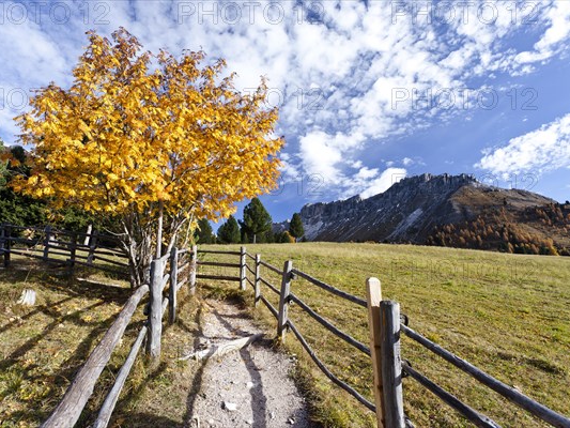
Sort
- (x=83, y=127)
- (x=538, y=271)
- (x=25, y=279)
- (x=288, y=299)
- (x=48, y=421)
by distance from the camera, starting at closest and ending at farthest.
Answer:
(x=48, y=421) < (x=83, y=127) < (x=288, y=299) < (x=25, y=279) < (x=538, y=271)

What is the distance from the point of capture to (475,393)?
587 cm

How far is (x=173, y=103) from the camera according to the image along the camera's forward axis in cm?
727

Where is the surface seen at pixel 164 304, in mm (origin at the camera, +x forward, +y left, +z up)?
(6691, 2584, -1930)

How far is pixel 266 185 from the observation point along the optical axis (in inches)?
356

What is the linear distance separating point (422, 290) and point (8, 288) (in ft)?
50.5

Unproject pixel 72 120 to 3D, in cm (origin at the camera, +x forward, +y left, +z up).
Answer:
(601, 410, 180)

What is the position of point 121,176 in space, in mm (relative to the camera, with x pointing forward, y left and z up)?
(6255, 3274, 758)

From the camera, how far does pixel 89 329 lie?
23.3 feet

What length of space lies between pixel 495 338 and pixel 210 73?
10.9 m

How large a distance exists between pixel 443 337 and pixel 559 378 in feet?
7.84

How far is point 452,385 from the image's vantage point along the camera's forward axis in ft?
19.8

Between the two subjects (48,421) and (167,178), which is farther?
(167,178)

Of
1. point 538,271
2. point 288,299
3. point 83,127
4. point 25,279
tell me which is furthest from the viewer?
point 538,271

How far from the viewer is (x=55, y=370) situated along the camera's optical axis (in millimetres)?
5273

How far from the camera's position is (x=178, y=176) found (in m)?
7.69

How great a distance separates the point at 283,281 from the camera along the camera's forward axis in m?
7.09

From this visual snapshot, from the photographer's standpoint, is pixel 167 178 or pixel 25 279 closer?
pixel 167 178

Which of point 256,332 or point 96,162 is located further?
point 256,332

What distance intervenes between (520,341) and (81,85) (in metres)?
12.9

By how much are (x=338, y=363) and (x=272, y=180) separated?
16.5 feet

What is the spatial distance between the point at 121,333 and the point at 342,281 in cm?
1234

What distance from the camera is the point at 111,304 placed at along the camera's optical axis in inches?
346
